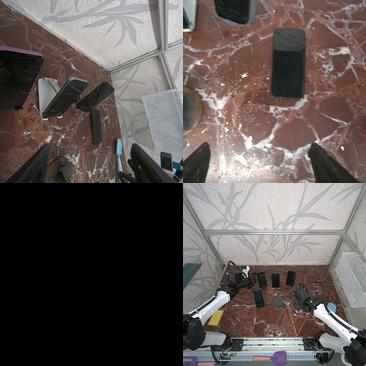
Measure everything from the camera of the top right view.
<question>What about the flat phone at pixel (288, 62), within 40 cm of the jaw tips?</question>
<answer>Yep.</answer>
